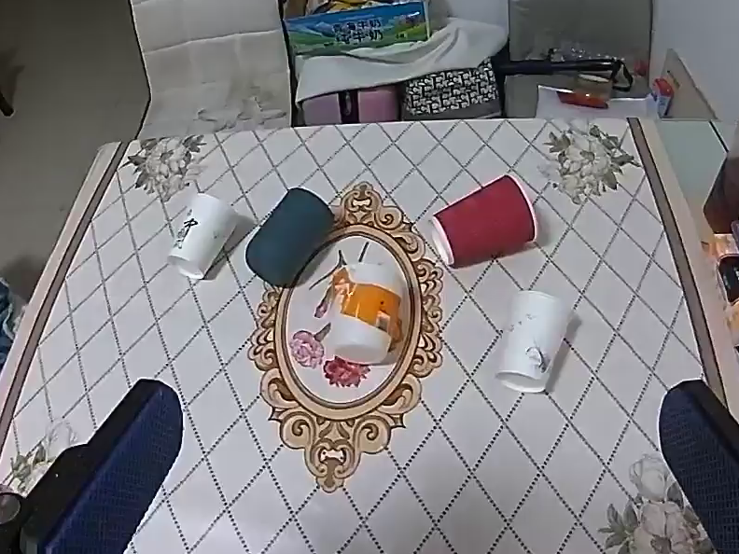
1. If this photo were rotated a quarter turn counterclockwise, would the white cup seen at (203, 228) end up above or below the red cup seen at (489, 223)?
below
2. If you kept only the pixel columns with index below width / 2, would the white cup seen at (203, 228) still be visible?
yes
